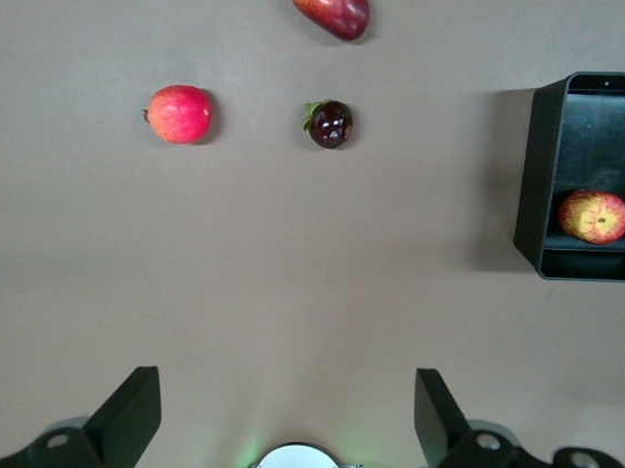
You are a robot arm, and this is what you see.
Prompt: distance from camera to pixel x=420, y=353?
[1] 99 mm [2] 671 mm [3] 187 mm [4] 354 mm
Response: [2]

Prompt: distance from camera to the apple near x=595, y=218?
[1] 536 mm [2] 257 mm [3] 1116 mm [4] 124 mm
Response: [1]

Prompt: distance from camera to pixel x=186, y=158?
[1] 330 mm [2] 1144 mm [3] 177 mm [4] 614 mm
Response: [4]

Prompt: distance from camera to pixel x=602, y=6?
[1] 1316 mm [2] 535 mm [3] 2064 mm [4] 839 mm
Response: [2]

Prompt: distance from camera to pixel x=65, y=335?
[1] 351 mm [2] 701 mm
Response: [2]

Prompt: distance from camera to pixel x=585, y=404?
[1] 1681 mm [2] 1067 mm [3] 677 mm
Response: [3]

